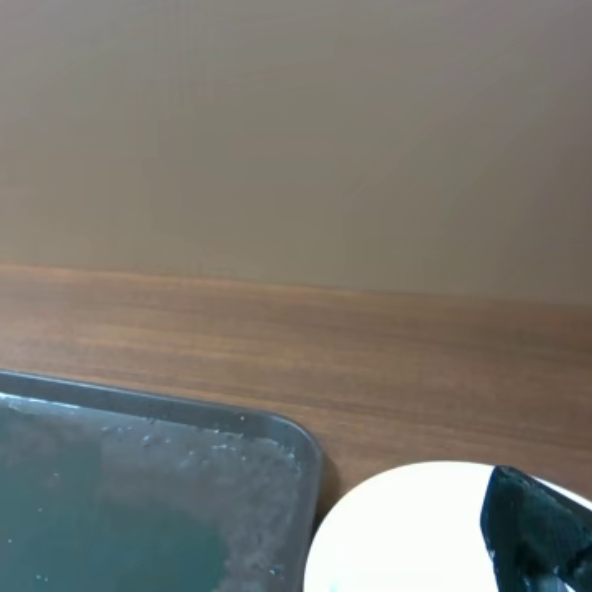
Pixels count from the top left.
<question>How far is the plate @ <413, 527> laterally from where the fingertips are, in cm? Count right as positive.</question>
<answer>+10.5</answer>
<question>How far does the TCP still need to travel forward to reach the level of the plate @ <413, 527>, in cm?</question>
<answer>14.8</answer>
